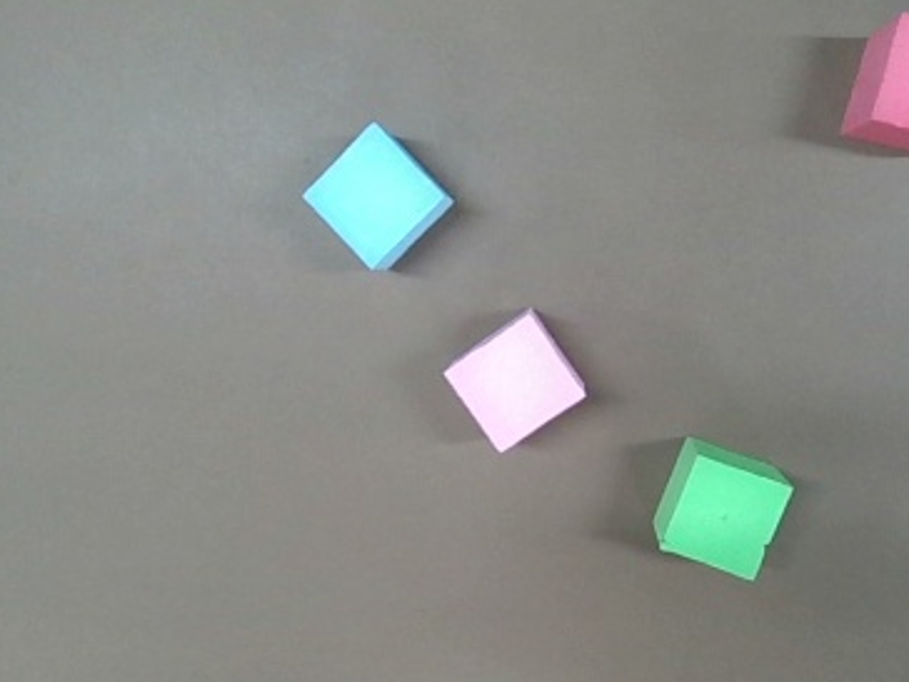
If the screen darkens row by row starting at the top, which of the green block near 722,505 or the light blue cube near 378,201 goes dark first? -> the light blue cube
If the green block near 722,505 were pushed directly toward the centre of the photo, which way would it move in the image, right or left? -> left
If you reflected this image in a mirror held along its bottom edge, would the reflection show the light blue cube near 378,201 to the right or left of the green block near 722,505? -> left
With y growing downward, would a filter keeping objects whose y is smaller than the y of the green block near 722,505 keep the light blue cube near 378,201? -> yes
